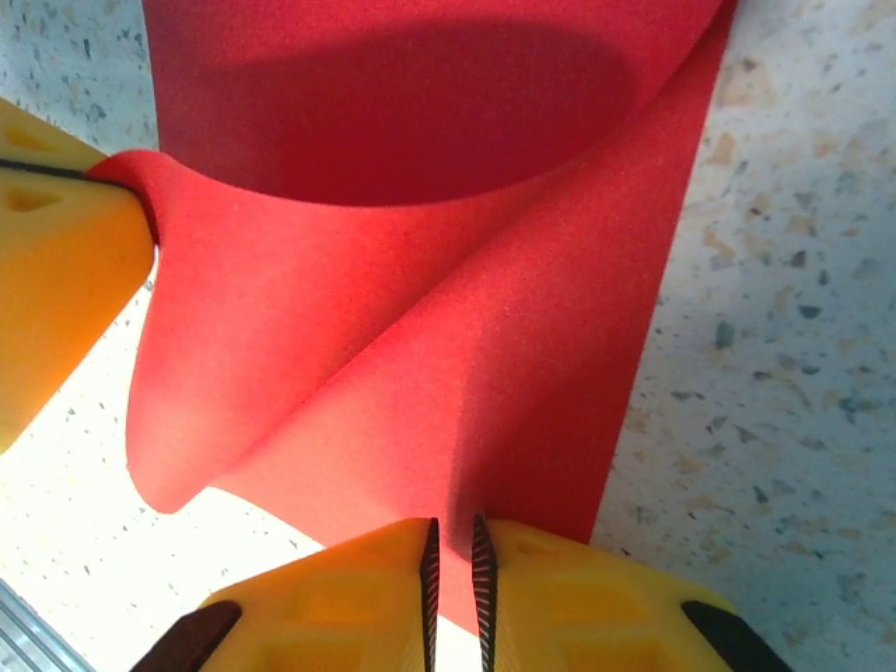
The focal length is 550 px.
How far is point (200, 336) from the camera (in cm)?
10.0
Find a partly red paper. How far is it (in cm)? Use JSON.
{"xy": [353, 367], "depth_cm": 9.4}
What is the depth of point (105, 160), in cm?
7.7
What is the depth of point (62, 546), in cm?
20.5
